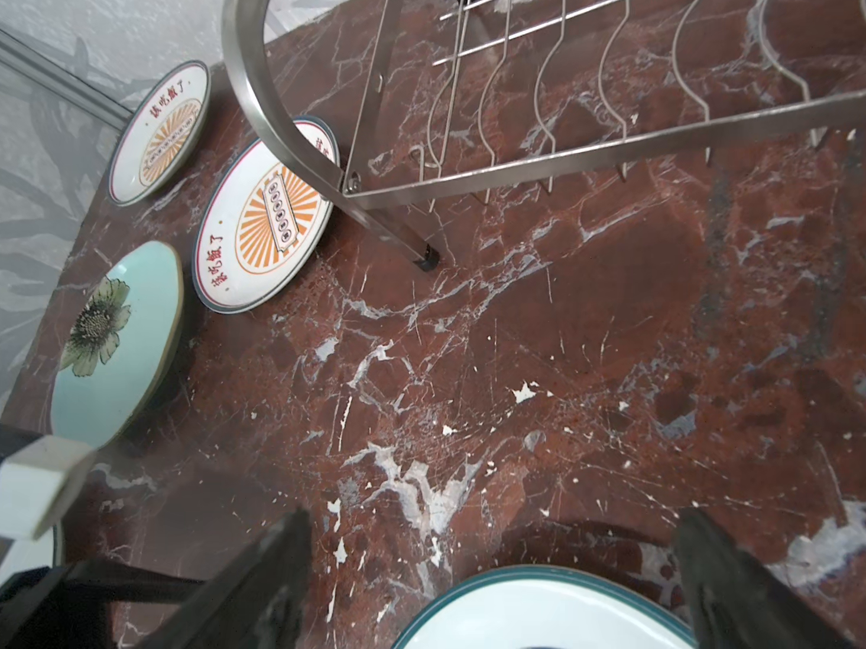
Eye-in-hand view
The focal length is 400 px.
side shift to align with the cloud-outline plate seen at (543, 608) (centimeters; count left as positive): -2
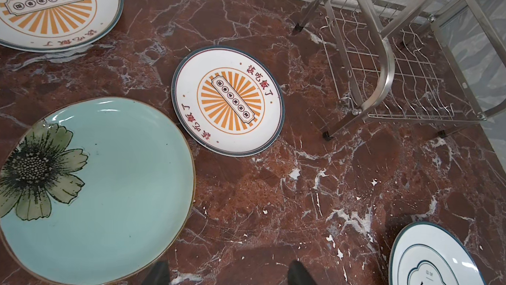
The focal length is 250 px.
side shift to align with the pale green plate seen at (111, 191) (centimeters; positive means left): +14
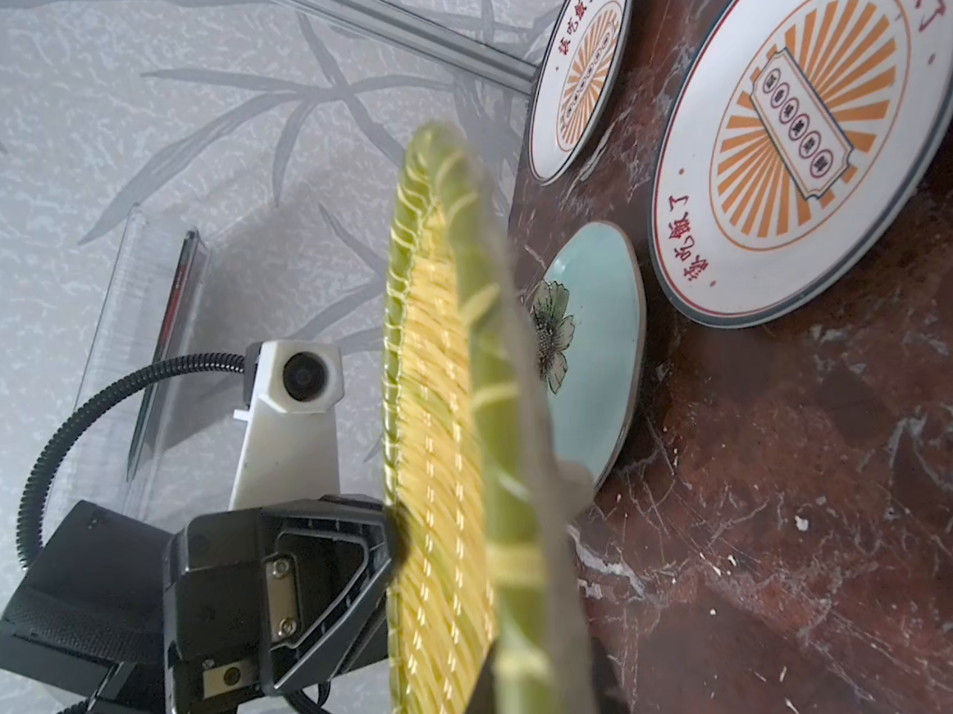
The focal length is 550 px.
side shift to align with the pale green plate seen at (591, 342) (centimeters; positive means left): -3
